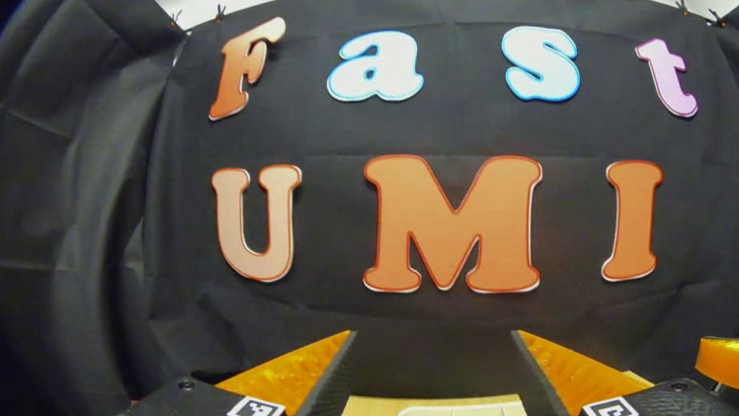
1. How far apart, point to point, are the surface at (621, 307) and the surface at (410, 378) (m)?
About 0.548 m apart.
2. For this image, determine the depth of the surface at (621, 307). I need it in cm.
The depth is 53.4 cm.
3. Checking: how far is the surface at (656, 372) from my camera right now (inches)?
Maybe 19.2 in.
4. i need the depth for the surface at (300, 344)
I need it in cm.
It's about 72.2 cm away.
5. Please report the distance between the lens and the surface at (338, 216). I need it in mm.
Its depth is about 690 mm.
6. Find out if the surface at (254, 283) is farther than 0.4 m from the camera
Yes.
